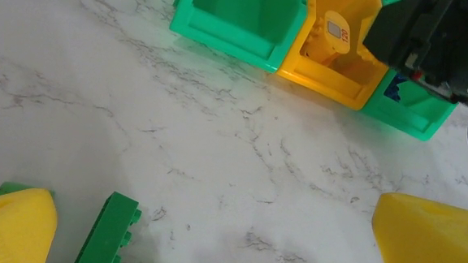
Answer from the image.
Query: Determine if the yellow-orange container at <328, 61> sits right or left of the green lego at <97, 258> in the picture.
Result: right
Query: Which is true of the green lego at <97, 258> compared with the yellow-orange container at <328, 61>: it is farther from the camera, or it is closer to the camera?
Result: closer
Query: Starting from the yellow-orange container at <328, 61>, which way in the image do you go to reach the green lego at <97, 258>: up or down?
Result: down
